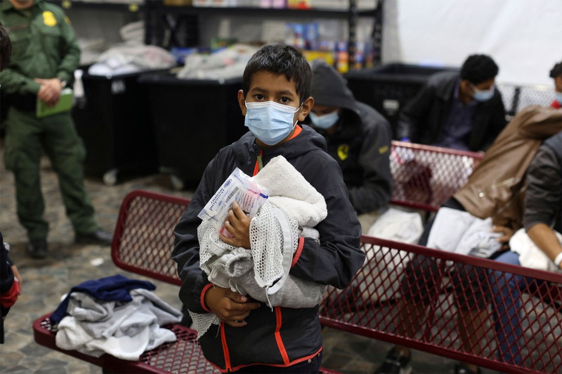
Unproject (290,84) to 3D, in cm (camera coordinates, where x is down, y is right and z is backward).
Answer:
(-28, 3, -174)

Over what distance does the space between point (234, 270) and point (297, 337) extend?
30 centimetres

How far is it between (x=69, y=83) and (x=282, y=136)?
9.76 feet

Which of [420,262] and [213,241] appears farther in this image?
[420,262]

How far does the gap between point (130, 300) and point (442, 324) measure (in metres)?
1.78

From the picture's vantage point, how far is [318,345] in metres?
1.81

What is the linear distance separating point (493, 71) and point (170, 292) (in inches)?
96.9

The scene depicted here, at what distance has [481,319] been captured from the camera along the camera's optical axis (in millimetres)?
2453

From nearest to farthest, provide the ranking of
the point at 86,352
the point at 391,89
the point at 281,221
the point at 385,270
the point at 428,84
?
the point at 281,221
the point at 86,352
the point at 385,270
the point at 428,84
the point at 391,89

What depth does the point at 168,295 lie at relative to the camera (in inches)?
145

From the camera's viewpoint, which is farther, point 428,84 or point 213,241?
point 428,84

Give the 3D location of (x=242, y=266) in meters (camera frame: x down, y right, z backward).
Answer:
(0.21, -0.10, -1.62)

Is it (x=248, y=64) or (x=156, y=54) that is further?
(x=156, y=54)

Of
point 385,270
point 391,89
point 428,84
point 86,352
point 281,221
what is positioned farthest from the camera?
point 391,89

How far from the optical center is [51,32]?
13.4ft

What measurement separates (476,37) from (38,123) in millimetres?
3824

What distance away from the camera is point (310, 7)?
232 inches

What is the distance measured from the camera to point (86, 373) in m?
2.93

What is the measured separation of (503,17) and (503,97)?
2.40 ft

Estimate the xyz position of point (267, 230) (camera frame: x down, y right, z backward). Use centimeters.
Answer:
(11, -3, -156)

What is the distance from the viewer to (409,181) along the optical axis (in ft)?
12.0

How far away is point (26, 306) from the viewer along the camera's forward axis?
11.6ft

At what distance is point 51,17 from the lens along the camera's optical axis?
411 cm
